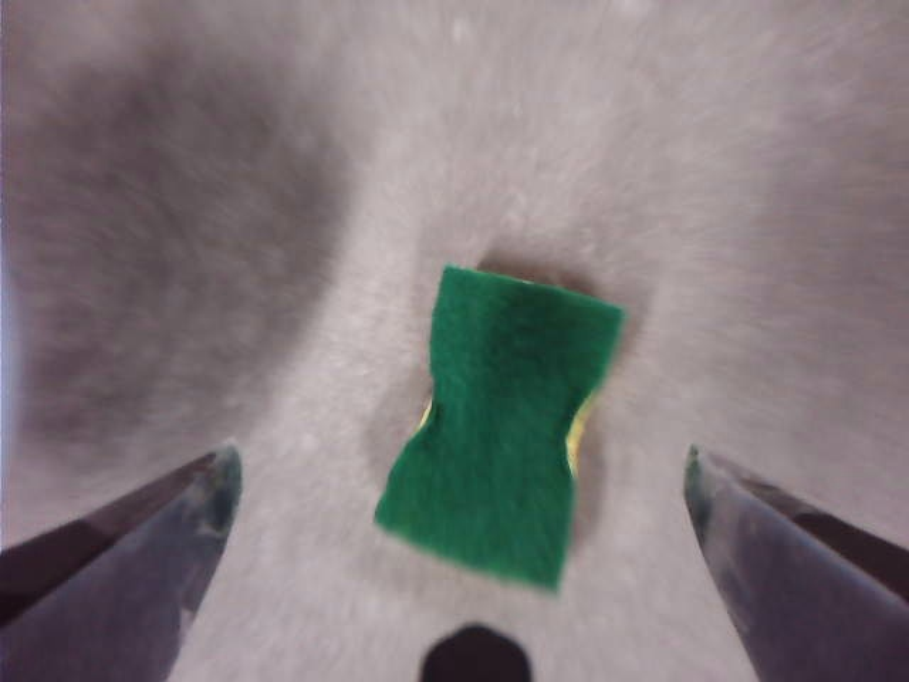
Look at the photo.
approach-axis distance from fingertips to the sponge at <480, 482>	0.07 m
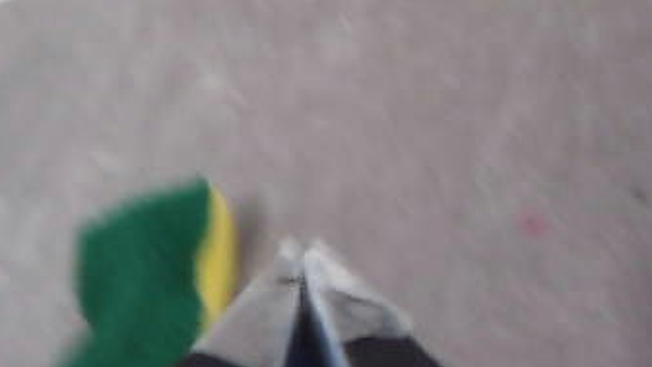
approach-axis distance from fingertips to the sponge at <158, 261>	0.18 m
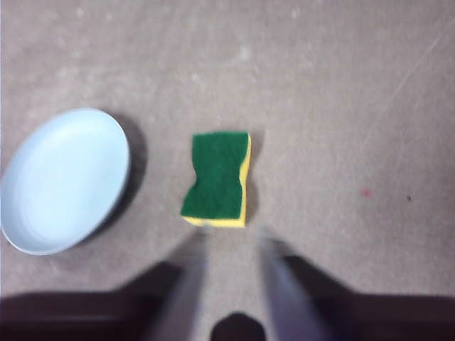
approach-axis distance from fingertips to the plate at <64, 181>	0.29 m
